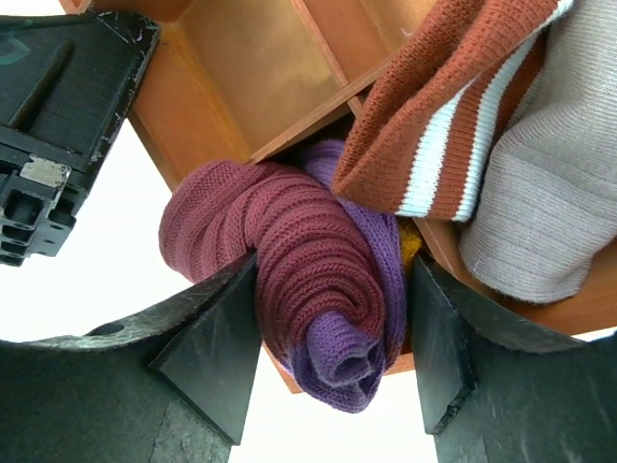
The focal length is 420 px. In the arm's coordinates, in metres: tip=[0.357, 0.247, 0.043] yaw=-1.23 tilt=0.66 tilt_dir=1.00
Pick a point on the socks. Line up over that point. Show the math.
Socks: pixel (312, 259)
Where the gripper would land: (337, 255)
Error right in the picture ≈ 0.005 m, ignoring height (the point only appears left of the landing spot because of the viewpoint)
Error up in the picture ≈ 0.012 m
Picture right, in the arm's axes = (cos(yaw), sin(yaw)) = (cos(-1.23), sin(-1.23)) = (0.334, -0.942)
Picture up, in the arm's axes = (-sin(yaw), cos(yaw)) = (0.942, 0.334)
Move = error right · picture right + error up · picture up = 0.005 · (0.334, -0.942) + 0.012 · (0.942, 0.334) = (0.013, -0.001) m
Target = tip + move = (0.357, 0.247) + (0.013, -0.001) = (0.370, 0.246) m
Distance to move = √(0.013² + (-0.001)²) = 0.013 m
Lined up already (within 0.02 m)? 0.013 < 0.02, so yes
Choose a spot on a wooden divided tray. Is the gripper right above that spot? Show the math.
Wooden divided tray: pixel (247, 44)
Where the gripper would land: (337, 255)
Error right in the picture ≈ -0.059 m
Error up in the picture ≈ 0.070 m
Picture right, in the arm's axes = (cos(yaw), sin(yaw)) = (cos(-1.23), sin(-1.23)) = (0.334, -0.942)
Picture up, in the arm's axes = (-sin(yaw), cos(yaw)) = (0.942, 0.334)
Move = error right · picture right + error up · picture up = -0.059 · (0.334, -0.942) + 0.070 · (0.942, 0.334) = (0.046, 0.079) m
Target = tip + move = (0.357, 0.247) + (0.046, 0.079) = (0.403, 0.326) m
Distance to move = √(0.046² + 0.079²) = 0.091 m
Lined up (within 0.02 m)? 0.091 ≥ 0.02, so no
